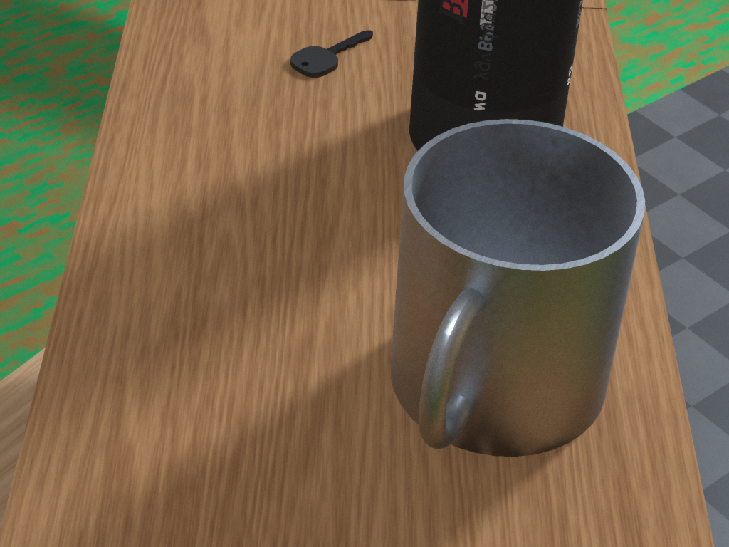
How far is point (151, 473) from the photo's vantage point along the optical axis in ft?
1.875

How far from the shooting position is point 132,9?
2.682 feet

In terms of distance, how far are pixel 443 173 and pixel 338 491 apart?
0.430 ft

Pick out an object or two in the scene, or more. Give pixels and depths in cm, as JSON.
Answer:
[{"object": "mug", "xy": [507, 309], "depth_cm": 53.3}]

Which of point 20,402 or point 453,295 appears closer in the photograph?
point 453,295

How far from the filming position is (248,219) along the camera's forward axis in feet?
2.256

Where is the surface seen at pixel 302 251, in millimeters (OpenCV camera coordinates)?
(-28, -10, 672)

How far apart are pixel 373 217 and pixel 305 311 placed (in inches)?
2.81

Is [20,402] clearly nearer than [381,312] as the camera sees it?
No

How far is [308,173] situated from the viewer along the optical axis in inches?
28.14

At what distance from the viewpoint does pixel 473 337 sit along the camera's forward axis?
1.793 feet

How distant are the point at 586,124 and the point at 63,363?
11.71 inches

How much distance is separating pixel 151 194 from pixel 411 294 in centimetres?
18.6

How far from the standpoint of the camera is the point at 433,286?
0.545 metres

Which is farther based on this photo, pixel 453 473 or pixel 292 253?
pixel 292 253

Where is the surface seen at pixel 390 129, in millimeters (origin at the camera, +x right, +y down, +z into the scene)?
(13, -72, 743)

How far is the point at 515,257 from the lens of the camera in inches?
24.80

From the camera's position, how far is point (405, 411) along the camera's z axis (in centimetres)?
60.1
